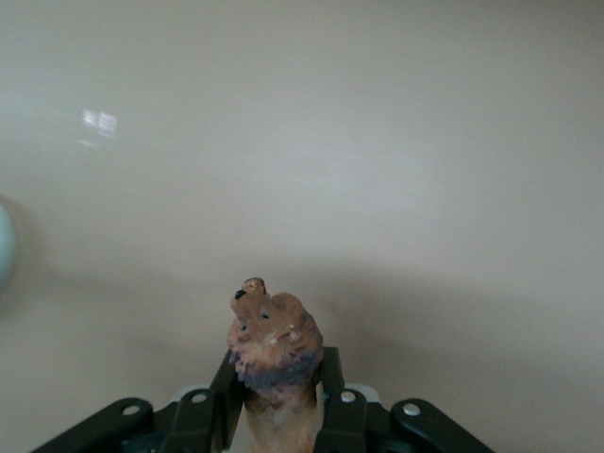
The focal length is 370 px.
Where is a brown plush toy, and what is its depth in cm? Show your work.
Pixel: (276, 340)
Opposite edges: (235, 365), (318, 365)
Span in the image = 318 - 235 = 83 px
Actual span ≈ 3.2 cm
Distance = focal length × actual span / span in the image = 370 × 3.2 / 83 = 14.3 cm
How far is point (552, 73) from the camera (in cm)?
26.8
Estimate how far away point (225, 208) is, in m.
0.308
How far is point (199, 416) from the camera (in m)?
0.106
